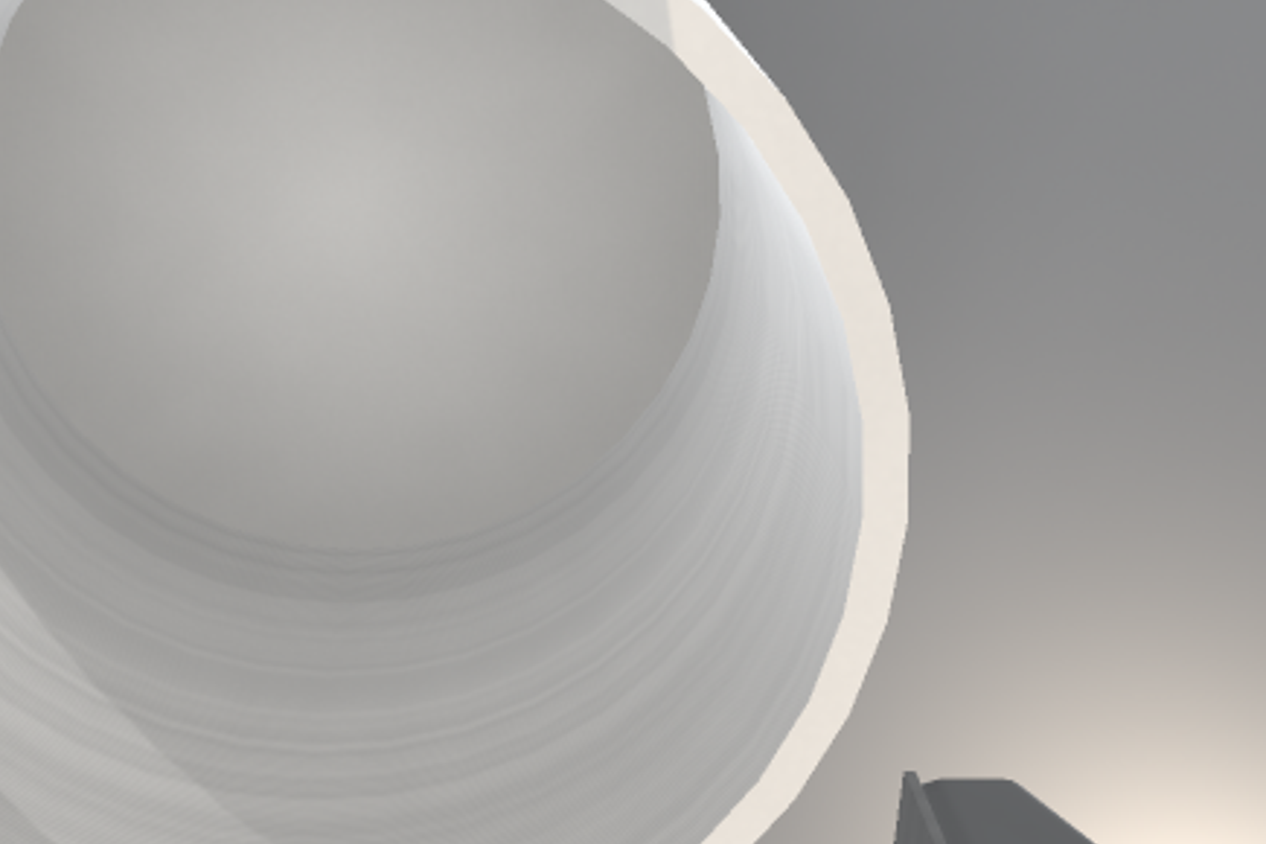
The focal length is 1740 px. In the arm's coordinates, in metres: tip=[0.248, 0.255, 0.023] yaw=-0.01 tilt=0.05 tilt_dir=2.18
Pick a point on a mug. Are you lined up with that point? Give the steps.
Mug: at (254, 397)
Going straight down, the gripper lands at: (370, 282)
Error right in the picture ≈ -0.013 m
Error up in the picture ≈ -0.014 m
Picture right, in the arm's axes = (cos(yaw), sin(yaw)) = (cos(-0.01), sin(-0.01)) = (1.000, -0.010)
Picture up, in the arm's axes = (-sin(yaw), cos(yaw)) = (0.010, 1.000)
Move = error right × picture right + error up × picture up = -0.013 × (1.000, -0.010) + (-0.014) × (0.010, 1.000) = (-0.013, -0.014) m
Goal = tip + move = (0.248, 0.255) + (-0.013, -0.014) = (0.235, 0.241) m
Distance to move = √((-0.013)² + (-0.014)²) = 0.019 m
Lined up (within 0.02 m)? 0.019 < 0.02, so yes
